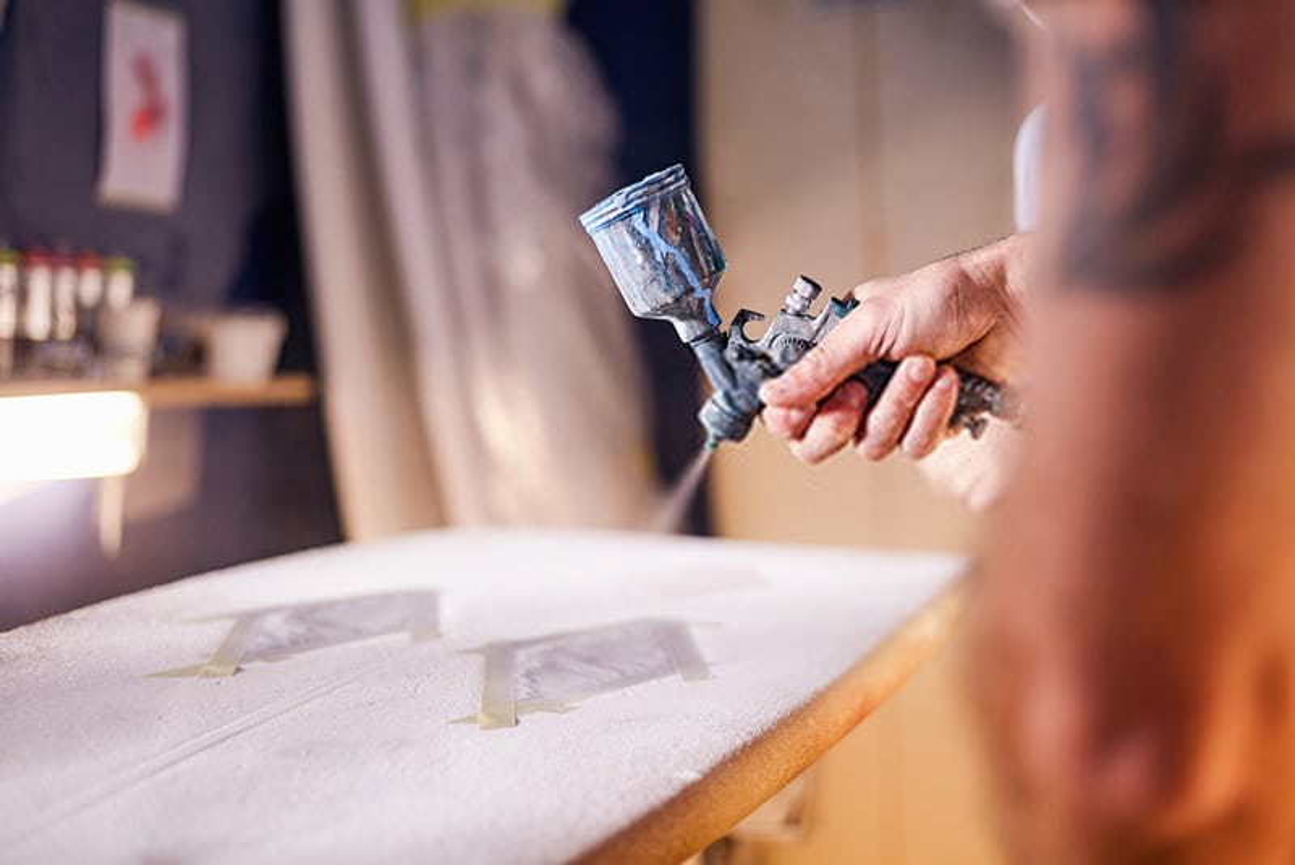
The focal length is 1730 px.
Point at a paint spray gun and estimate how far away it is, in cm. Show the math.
Pixel: (683, 295)
Opposite edges: (580, 217), (978, 434)
Span in pixels = √((978 − 580)² + (434 − 217)²) = 453 px
Physical span ≈ 21.6 cm
Depth = focal length × physical span ÷ span in pixels = 1730 × 21.6 ÷ 453 = 82.5 cm
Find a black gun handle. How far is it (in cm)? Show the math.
Pixel: (968, 397)
Opposite edges: (855, 374), (1019, 412)
Span in pixels = √((1019 − 855)² + (412 − 374)²) = 168 px
Physical span ≈ 8.4 cm
Depth = focal length × physical span ÷ span in pixels = 1730 × 8.4 ÷ 168 = 86.5 cm
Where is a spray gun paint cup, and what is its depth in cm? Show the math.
Pixel: (661, 251)
Opposite edges: (628, 187), (703, 337)
Span in pixels = √((703 − 628)² + (337 − 187)²) = 168 px
Physical span ≈ 7.8 cm
Depth = focal length × physical span ÷ span in pixels = 1730 × 7.8 ÷ 168 = 80.3 cm
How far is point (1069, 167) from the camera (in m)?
0.544
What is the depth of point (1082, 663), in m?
0.545
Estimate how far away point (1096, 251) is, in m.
0.542
